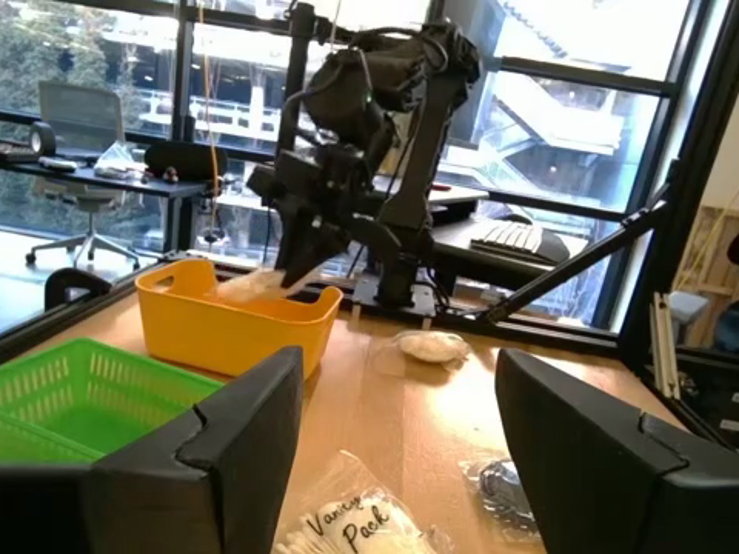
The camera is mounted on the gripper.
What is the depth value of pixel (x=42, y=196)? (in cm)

303.6 cm.

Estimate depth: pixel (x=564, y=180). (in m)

2.969 m.

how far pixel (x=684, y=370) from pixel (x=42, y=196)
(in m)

3.464 m.

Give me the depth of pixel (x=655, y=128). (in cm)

287.5 cm.

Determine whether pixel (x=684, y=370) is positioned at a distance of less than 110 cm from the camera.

Yes.

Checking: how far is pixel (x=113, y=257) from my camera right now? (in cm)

325.5 cm.

